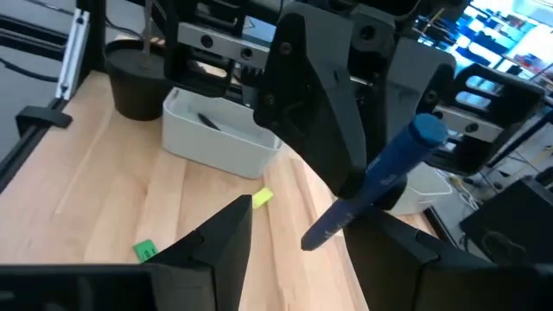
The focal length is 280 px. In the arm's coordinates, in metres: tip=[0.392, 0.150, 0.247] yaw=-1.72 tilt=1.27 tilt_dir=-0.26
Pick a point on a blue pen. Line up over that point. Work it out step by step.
Blue pen: at (423, 135)
Where the gripper would land: (302, 205)
Error right in the picture: about 0.002 m
Error up in the picture: about -0.024 m (measured parallel to the ground, though from here the point appears above the landing spot)
Picture right, in the arm's axes = (cos(yaw), sin(yaw)) = (cos(-1.72), sin(-1.72)) = (-0.149, -0.989)
Picture up, in the arm's axes = (-sin(yaw), cos(yaw)) = (0.989, -0.149)
Move = error right * picture right + error up * picture up = 0.002 * (-0.149, -0.989) + (-0.024) * (0.989, -0.149) = (-0.024, 0.002) m
Target = tip + move = (0.392, 0.150) + (-0.024, 0.002) = (0.368, 0.152) m
Length of the move = sqrt((-0.024)^2 + 0.002^2) = 0.024 m
Lined up already (within 0.02 m)? 0.024 >= 0.02, so no
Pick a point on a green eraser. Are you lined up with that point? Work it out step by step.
Green eraser: at (144, 249)
Where the gripper would land: (302, 205)
Error right in the picture: about -0.081 m
Error up in the picture: about 0.115 m (measured parallel to the ground, though from here the point appears below the landing spot)
Picture right, in the arm's axes = (cos(yaw), sin(yaw)) = (cos(-1.72), sin(-1.72)) = (-0.149, -0.989)
Picture up, in the arm's axes = (-sin(yaw), cos(yaw)) = (0.989, -0.149)
Move = error right * picture right + error up * picture up = -0.081 * (-0.149, -0.989) + 0.115 * (0.989, -0.149) = (0.126, 0.063) m
Target = tip + move = (0.392, 0.150) + (0.126, 0.063) = (0.518, 0.213) m
Length of the move = sqrt(0.126^2 + 0.063^2) = 0.141 m
Lined up (within 0.02 m)? 0.141 >= 0.02, so no
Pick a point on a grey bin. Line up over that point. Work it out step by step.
Grey bin: at (237, 149)
Where the gripper would land: (302, 205)
Error right in the picture: about -0.002 m
Error up in the picture: about 0.273 m
Picture right, in the arm's axes = (cos(yaw), sin(yaw)) = (cos(-1.72), sin(-1.72)) = (-0.149, -0.989)
Picture up, in the arm's axes = (-sin(yaw), cos(yaw)) = (0.989, -0.149)
Move = error right * picture right + error up * picture up = -0.002 * (-0.149, -0.989) + 0.273 * (0.989, -0.149) = (0.270, -0.039) m
Target = tip + move = (0.392, 0.150) + (0.270, -0.039) = (0.662, 0.111) m
Length of the move = sqrt(0.270^2 + (-0.039)^2) = 0.273 m
Lined up already (within 0.02 m)? 0.273 >= 0.02, so no
